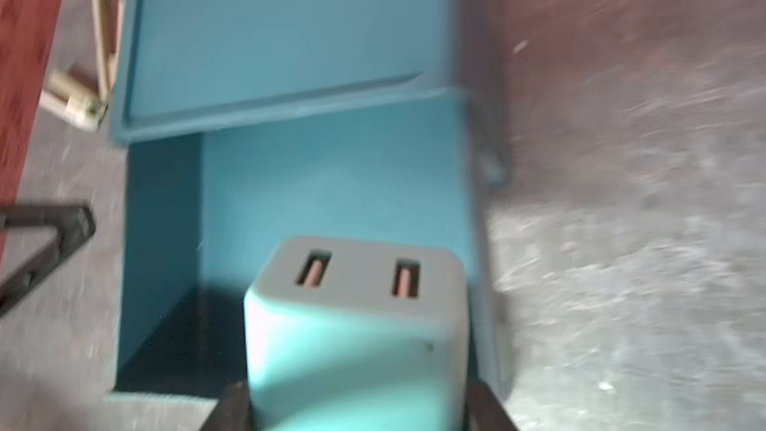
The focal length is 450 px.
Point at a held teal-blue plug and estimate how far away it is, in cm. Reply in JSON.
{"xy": [358, 357], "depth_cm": 7.7}
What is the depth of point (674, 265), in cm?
31.2
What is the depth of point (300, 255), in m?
0.09
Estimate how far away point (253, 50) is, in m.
0.21
